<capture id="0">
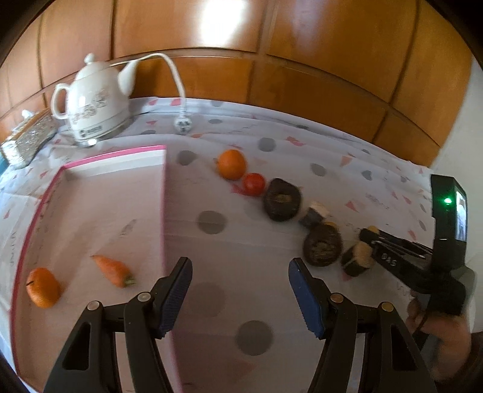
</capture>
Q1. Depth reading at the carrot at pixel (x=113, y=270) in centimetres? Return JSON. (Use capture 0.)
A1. {"result_cm": 12}

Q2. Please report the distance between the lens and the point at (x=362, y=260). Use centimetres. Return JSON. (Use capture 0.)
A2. {"result_cm": 16}

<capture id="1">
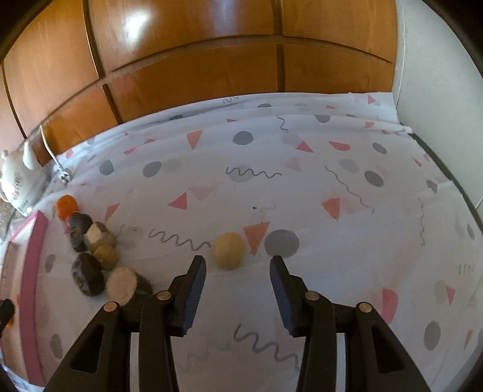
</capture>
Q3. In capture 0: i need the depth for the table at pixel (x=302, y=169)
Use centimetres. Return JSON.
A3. {"result_cm": 29}

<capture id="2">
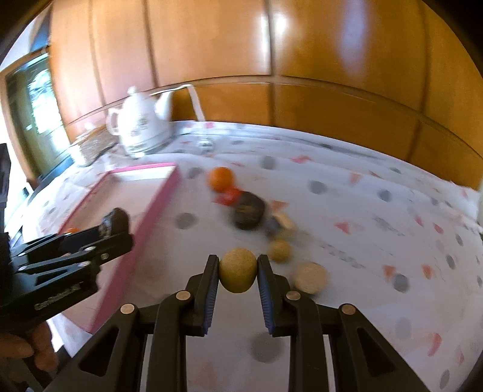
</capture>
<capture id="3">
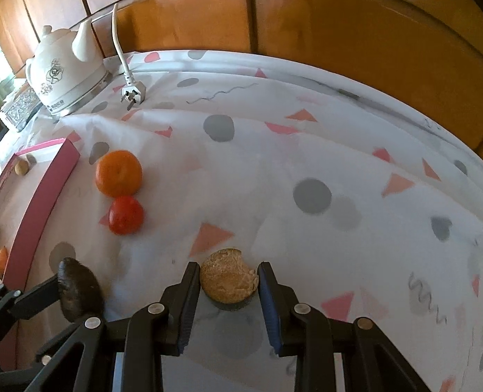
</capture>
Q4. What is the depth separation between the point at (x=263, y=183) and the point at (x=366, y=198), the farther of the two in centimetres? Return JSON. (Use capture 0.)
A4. {"result_cm": 6}

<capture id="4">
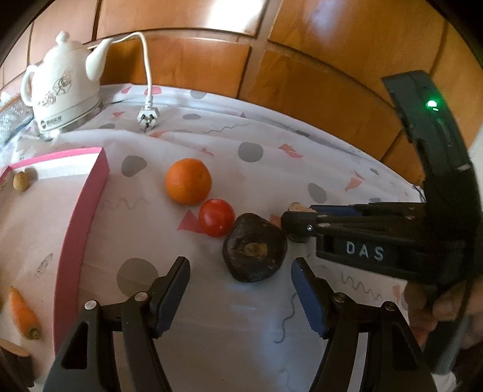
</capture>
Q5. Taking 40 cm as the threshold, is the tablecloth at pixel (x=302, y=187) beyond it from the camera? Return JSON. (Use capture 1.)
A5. {"result": false}

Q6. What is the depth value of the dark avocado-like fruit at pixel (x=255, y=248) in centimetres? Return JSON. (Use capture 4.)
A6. {"result_cm": 12}

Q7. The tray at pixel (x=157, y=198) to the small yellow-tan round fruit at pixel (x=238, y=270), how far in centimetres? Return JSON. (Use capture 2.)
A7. {"result_cm": 19}

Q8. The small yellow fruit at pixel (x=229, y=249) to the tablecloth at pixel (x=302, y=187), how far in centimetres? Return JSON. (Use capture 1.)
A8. {"result_cm": 11}

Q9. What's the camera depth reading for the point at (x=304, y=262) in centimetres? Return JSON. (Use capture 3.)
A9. {"result_cm": 13}

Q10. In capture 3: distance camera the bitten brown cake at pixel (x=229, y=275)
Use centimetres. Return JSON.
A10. {"result_cm": 11}

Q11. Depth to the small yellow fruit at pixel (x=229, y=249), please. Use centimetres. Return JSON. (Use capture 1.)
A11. {"result_cm": 14}

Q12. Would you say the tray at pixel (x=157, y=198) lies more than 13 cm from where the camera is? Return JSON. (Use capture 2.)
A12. {"result": true}

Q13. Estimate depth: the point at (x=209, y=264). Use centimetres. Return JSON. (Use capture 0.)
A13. {"result_cm": 16}

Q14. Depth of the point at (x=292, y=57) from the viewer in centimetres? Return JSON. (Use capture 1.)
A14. {"result_cm": 29}

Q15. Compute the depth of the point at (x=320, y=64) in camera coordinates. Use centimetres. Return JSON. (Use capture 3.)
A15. {"result_cm": 24}

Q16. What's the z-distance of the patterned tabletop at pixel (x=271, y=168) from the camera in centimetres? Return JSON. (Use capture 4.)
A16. {"result_cm": 22}

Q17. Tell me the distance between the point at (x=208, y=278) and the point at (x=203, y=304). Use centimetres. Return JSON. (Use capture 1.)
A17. {"result_cm": 2}

